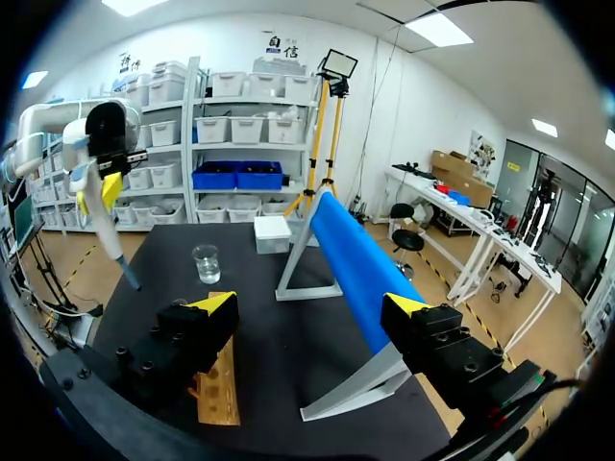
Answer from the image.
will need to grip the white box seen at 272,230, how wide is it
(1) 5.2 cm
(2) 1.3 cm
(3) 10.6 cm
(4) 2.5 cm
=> (3)
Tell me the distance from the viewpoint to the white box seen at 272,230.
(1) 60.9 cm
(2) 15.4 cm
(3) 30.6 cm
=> (1)
